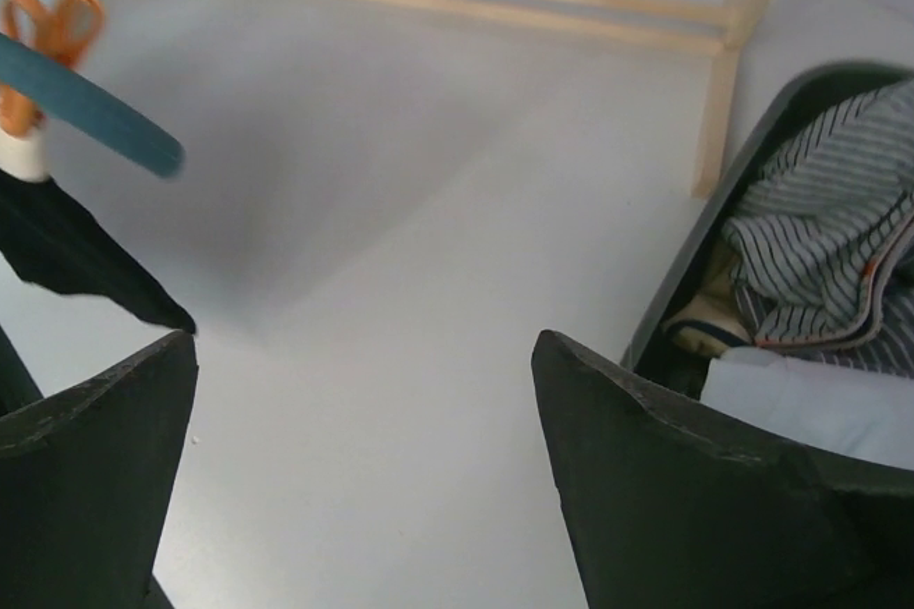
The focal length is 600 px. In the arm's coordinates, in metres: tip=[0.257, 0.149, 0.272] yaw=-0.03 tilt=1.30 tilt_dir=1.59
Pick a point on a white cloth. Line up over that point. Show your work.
White cloth: at (872, 417)
Spot straight below the gripper: (435, 458)
Gap right in the image ~ 0.203 m
Gap up in the image ~ 0.003 m
Image right, in the arm's axes = (cos(yaw), sin(yaw)) = (cos(-0.03), sin(-0.03)) = (1.000, -0.030)
Image up, in the arm's axes = (-sin(yaw), cos(yaw)) = (0.030, 1.000)
Move = gap right * image right + gap up * image up = 0.203 * (1.000, -0.030) + 0.003 * (0.030, 1.000) = (0.203, -0.003) m
Target = tip + move = (0.257, 0.149) + (0.203, -0.003) = (0.460, 0.146) m
Length of the move = sqrt(0.203**2 + (-0.003)**2) = 0.203 m
Already lined up (within 0.02 m)? 0.203 >= 0.02, so no
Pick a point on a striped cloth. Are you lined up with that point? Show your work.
Striped cloth: at (840, 229)
Spot straight below the gripper: (435, 458)
Gap right in the image ~ 0.233 m
Gap up in the image ~ 0.110 m
Image right, in the arm's axes = (cos(yaw), sin(yaw)) = (cos(-0.03), sin(-0.03)) = (1.000, -0.030)
Image up, in the arm's axes = (-sin(yaw), cos(yaw)) = (0.030, 1.000)
Move = gap right * image right + gap up * image up = 0.233 * (1.000, -0.030) + 0.110 * (0.030, 1.000) = (0.236, 0.103) m
Target = tip + move = (0.257, 0.149) + (0.236, 0.103) = (0.493, 0.252) m
Length of the move = sqrt(0.236**2 + 0.103**2) = 0.257 m
Lined up (within 0.02 m)? 0.257 >= 0.02, so no
